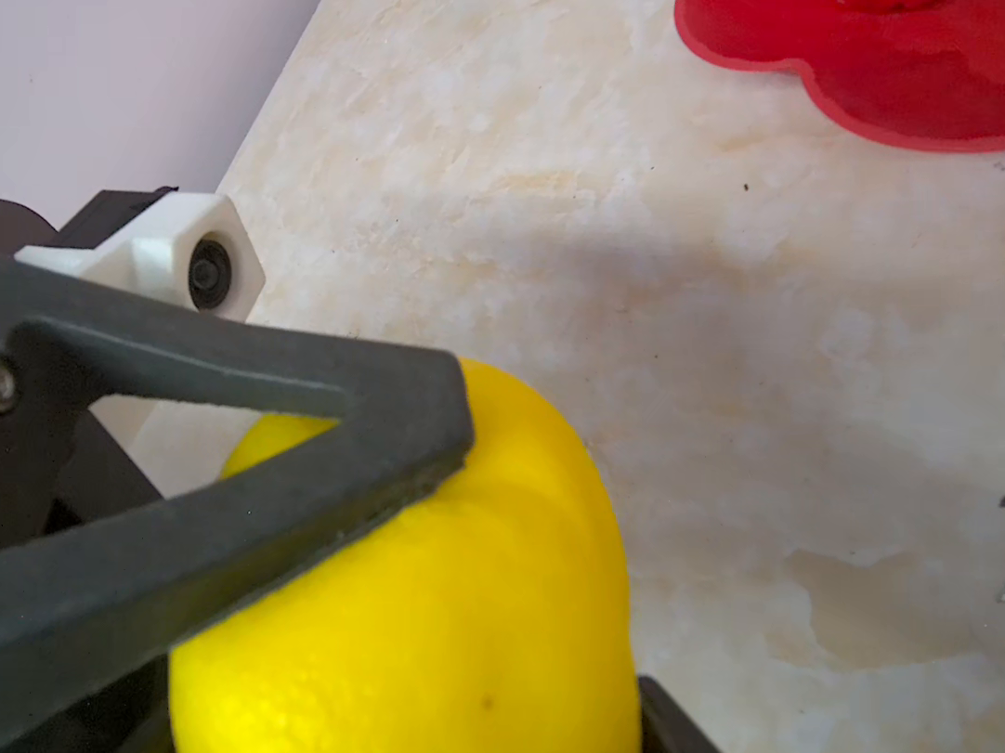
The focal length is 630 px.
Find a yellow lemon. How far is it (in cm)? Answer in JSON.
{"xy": [406, 713], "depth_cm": 6.6}
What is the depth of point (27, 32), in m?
0.525
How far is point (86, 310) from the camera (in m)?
0.088
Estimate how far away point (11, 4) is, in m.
0.514
